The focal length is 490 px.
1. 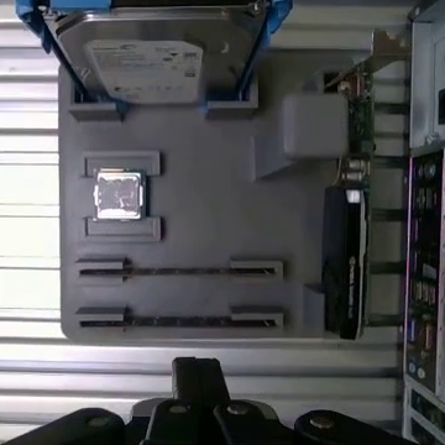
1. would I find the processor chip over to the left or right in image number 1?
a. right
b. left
b.
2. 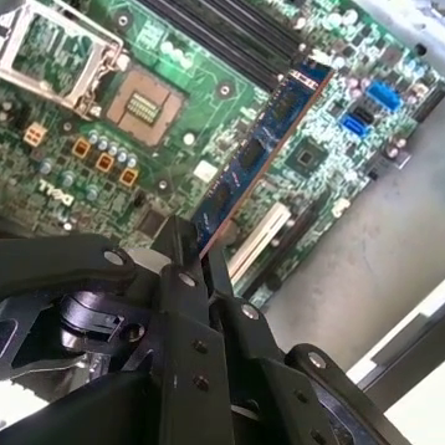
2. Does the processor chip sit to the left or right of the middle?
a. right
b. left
b.
